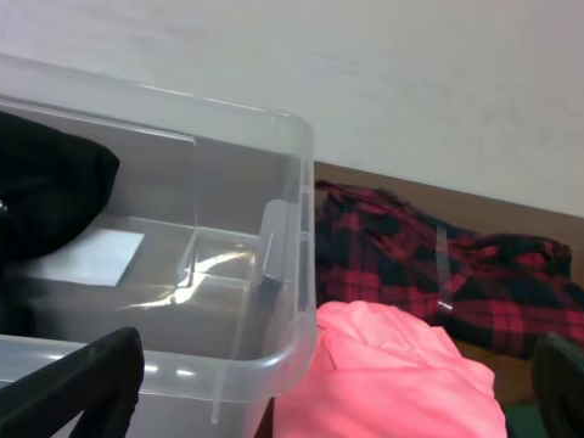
Input: Looking at this photo, what's the depth of the pink garment at 392,385, in metres? Format: JSON
Output: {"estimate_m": 0.247}
Input: what's the side-to-side gap from the fingers to the black cloth at 32,174
Answer in metres. Format: JSON Positive means left.
Output: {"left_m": 0.224}
Input: Which of the two, the plaid cloth at 503,297 or the container at 213,291, is closer to the fingers of the gripper? Format: JSON
Output: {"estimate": "container"}
Input: Could you tell me the side and height adjustment to line the gripper up with the pink garment at 392,385, in metres? Format: JSON Count left and up as positive.
Output: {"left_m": -0.035, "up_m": -0.127}
